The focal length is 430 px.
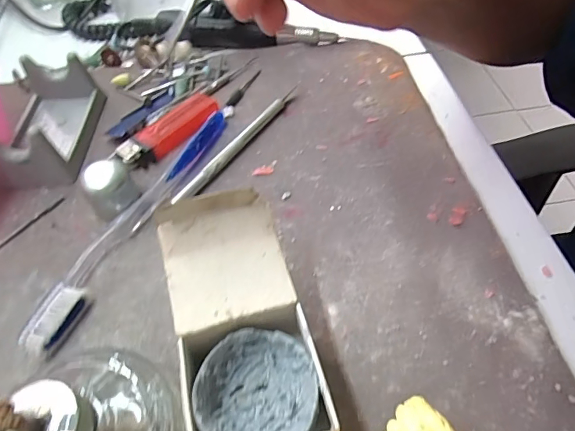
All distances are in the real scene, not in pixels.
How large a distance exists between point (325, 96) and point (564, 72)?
0.597 ft

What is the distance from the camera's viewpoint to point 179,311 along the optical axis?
18.4 cm

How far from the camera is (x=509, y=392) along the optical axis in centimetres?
19.3

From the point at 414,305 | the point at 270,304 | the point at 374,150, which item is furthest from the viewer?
the point at 374,150

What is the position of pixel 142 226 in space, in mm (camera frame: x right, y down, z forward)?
(-88, 7, 261)

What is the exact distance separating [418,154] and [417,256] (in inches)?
3.17

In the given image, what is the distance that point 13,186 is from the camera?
0.938 feet

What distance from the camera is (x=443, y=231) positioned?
0.810ft

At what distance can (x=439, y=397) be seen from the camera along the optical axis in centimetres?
19.3

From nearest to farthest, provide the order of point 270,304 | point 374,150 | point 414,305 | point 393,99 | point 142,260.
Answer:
point 270,304 → point 414,305 → point 142,260 → point 374,150 → point 393,99

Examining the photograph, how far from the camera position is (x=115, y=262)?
247 mm

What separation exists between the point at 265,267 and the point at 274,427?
66 mm

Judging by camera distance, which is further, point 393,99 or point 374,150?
point 393,99

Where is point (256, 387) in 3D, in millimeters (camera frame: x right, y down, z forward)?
(-14, 75, 188)

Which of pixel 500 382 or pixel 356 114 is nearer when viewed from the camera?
pixel 500 382

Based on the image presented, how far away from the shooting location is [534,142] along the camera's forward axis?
536mm

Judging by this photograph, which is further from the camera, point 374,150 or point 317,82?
point 317,82

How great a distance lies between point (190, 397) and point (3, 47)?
45.5cm

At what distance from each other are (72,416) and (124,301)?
0.10 metres

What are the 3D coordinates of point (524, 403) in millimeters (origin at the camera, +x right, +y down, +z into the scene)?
(103, 82, 189)

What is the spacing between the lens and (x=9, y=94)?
1.181 ft

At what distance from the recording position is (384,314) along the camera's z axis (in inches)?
8.59

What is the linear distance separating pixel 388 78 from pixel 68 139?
264mm
